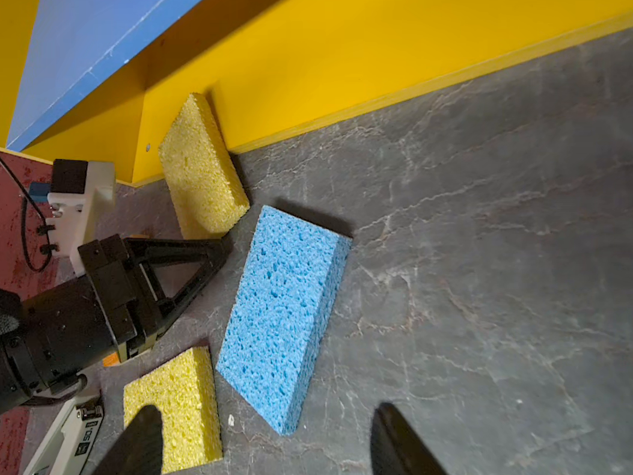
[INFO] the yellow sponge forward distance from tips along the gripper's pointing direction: 26.4cm
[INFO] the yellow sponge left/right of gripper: left
